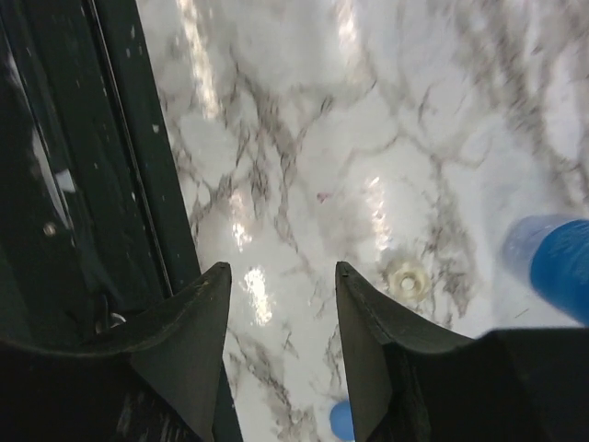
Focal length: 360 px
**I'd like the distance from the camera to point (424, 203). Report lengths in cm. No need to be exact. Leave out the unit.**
28

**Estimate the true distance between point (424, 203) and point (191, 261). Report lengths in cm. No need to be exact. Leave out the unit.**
19

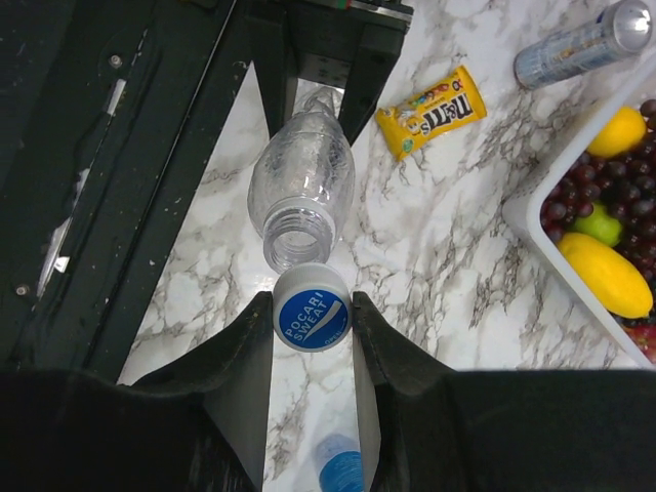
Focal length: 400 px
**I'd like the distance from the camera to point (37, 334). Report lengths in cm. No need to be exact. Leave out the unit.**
40

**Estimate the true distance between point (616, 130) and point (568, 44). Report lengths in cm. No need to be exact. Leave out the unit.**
12

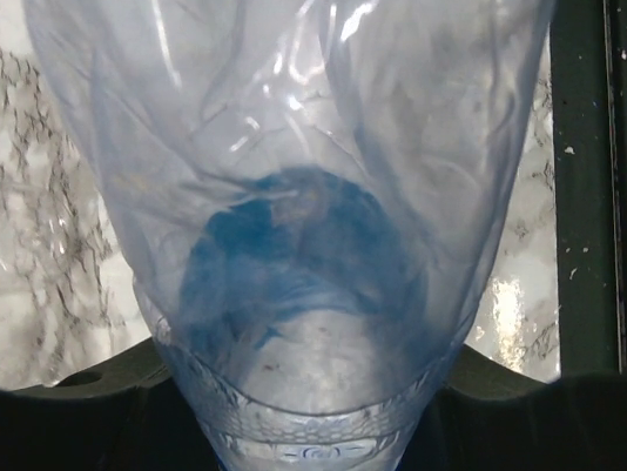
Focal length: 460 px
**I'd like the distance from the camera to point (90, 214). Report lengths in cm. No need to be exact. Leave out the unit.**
30

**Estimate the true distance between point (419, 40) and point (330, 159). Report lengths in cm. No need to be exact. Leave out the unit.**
9

